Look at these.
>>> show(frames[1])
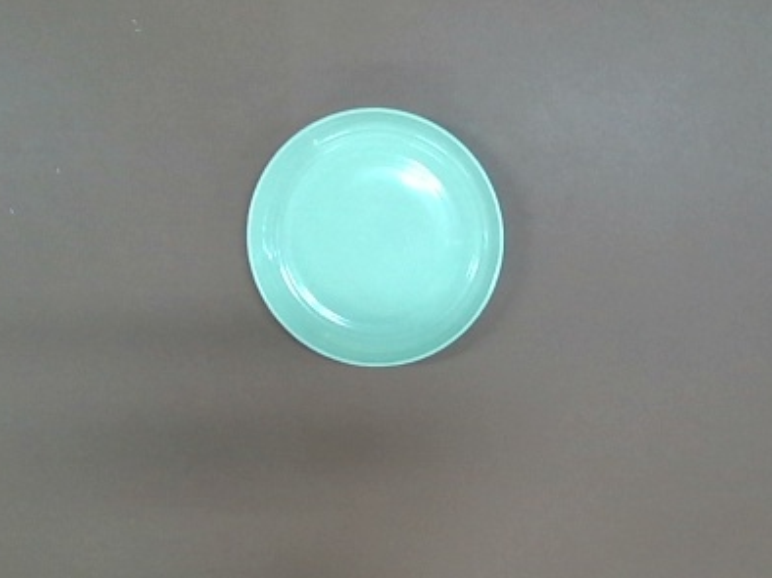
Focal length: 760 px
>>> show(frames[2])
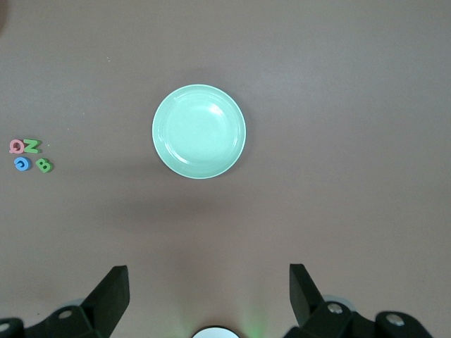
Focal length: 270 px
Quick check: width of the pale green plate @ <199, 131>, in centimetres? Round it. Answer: 20 centimeters, roughly.
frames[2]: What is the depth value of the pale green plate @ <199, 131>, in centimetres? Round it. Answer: 59 centimeters or so.
